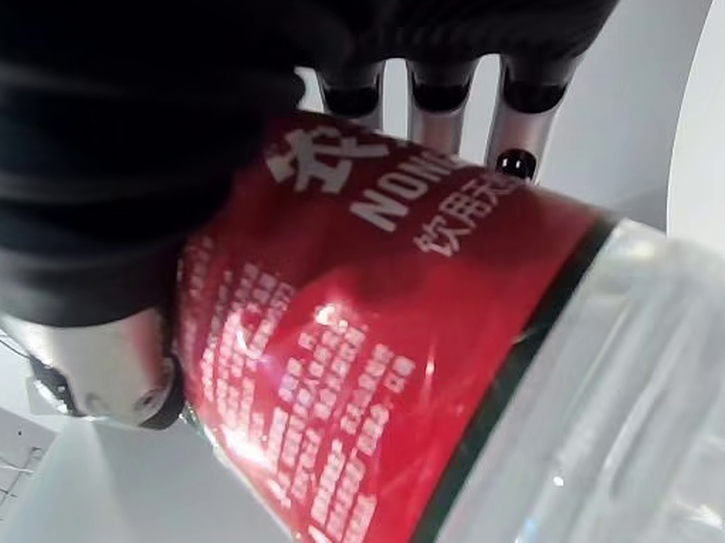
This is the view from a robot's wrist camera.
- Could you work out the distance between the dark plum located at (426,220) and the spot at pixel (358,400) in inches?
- No dark plum visible.
